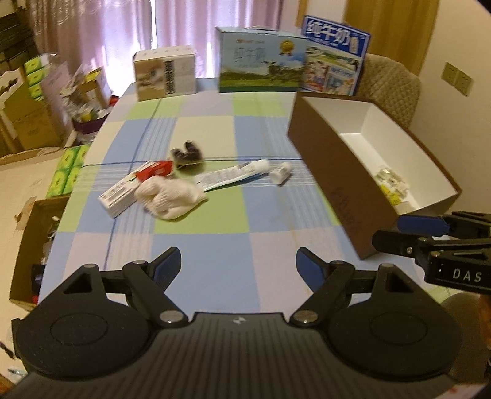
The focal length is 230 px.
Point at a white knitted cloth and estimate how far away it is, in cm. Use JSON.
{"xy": [168, 198], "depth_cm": 32.3}
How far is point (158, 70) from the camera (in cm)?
54.5
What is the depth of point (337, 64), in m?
0.621
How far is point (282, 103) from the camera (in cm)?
63.9
